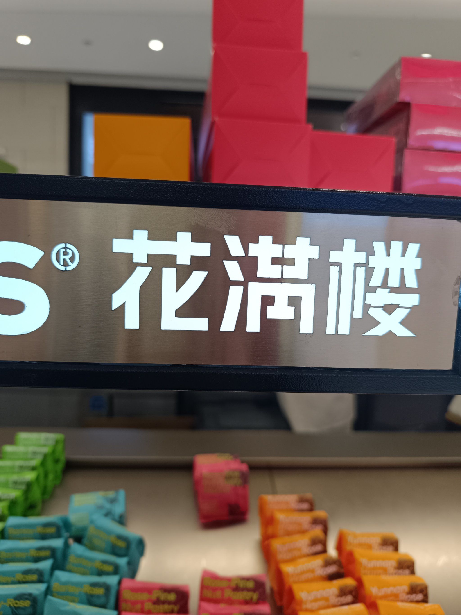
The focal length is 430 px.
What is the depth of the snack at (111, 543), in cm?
58.4
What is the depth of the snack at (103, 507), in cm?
68.8
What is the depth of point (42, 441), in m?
0.774
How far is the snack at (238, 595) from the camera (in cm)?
51.5
